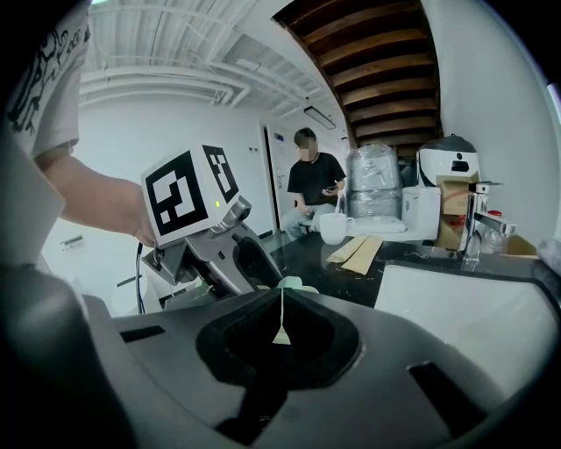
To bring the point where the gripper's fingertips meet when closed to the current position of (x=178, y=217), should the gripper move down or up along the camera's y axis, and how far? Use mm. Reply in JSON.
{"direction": "up", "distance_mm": 60}

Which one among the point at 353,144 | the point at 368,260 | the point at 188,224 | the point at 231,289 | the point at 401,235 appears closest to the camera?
the point at 188,224

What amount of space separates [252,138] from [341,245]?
2.34 m

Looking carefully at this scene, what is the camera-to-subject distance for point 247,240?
0.591ft

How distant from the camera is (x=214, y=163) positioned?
0.10 meters

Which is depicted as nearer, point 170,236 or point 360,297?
point 170,236

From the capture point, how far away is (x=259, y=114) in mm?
1992

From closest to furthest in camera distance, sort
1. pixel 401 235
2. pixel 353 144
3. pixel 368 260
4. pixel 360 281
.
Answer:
1. pixel 360 281
2. pixel 368 260
3. pixel 401 235
4. pixel 353 144

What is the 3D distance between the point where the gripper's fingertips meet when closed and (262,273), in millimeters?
95

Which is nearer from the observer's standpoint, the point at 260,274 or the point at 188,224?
the point at 188,224

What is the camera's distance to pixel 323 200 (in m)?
1.13

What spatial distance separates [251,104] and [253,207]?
6.153 ft

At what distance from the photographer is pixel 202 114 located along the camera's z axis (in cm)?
141.2

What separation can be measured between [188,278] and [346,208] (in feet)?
4.53

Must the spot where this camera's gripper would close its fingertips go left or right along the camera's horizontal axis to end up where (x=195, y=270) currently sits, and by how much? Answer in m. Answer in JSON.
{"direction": "left", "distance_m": 0.081}

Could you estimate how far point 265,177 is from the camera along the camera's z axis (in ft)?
7.50

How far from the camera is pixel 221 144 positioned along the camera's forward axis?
169.2 cm

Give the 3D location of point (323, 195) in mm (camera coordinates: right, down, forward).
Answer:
(398, -262, 1121)

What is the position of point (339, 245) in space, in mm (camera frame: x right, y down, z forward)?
(178, 59, 365)

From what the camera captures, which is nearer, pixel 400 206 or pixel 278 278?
pixel 278 278

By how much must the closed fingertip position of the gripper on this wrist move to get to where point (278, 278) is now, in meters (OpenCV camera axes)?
(0.006, 0.026, 0.085)

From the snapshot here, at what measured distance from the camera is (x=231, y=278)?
113 mm

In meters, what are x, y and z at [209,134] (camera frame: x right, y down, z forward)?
(-0.984, -1.303, 1.553)

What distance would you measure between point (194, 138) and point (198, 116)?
0.37 metres

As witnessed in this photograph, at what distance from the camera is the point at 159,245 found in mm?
92

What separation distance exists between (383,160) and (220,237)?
1407 millimetres

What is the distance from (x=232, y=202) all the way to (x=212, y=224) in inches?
1.68
